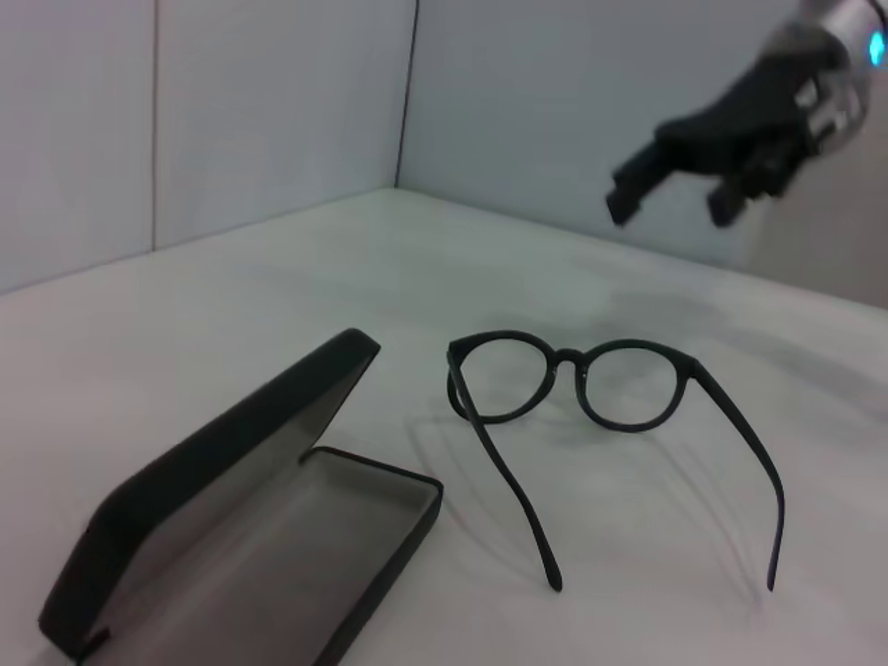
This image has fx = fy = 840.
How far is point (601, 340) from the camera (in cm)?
62.4
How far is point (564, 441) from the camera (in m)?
0.471
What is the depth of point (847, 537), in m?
0.421
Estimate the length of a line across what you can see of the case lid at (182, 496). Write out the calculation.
Physical size ≈ 16.0 cm
Endpoints: (41, 629), (358, 332)
Size in pixels = √((358 − 41)² + (629 − 332)²) = 434 px
